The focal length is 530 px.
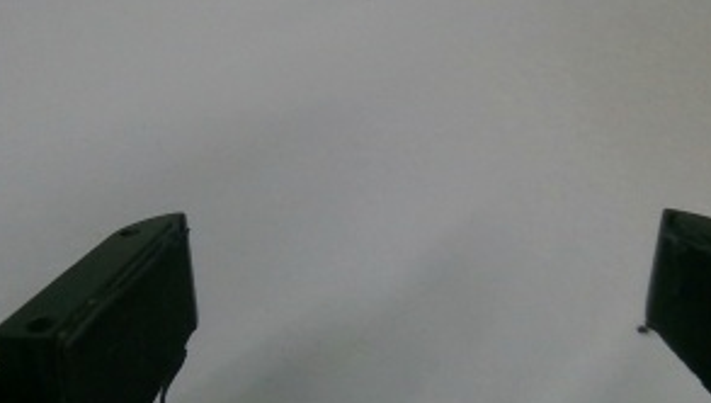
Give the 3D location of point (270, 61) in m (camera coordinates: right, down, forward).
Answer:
(-0.032, -0.053, 0.200)

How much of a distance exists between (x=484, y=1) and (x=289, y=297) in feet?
0.558

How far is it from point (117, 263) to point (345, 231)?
88 millimetres

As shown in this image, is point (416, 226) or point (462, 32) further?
point (462, 32)

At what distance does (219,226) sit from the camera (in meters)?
0.155

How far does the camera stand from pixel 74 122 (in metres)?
0.173

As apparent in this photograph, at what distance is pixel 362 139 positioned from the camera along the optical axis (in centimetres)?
18.1

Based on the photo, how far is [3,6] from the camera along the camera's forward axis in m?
0.204

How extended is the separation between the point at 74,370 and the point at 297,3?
7.55 inches

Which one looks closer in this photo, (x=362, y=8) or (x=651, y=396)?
(x=651, y=396)

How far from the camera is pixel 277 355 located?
0.134 m

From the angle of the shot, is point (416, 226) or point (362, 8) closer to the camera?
point (416, 226)

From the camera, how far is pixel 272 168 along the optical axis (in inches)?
6.69

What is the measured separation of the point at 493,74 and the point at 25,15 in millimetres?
182

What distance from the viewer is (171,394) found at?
0.126 m

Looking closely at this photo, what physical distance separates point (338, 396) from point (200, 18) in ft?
0.517

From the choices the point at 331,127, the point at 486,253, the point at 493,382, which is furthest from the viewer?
the point at 331,127

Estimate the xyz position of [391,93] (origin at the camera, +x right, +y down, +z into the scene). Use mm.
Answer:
(14, -40, 197)

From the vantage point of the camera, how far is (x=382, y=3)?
0.754 ft

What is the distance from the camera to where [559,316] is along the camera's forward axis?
148 mm

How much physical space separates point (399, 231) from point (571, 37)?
0.135 m

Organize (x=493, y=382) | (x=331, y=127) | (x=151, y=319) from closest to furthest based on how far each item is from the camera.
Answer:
(x=151, y=319) < (x=493, y=382) < (x=331, y=127)

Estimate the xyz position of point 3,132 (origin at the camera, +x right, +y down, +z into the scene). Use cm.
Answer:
(-11.1, -2.2, 16.8)
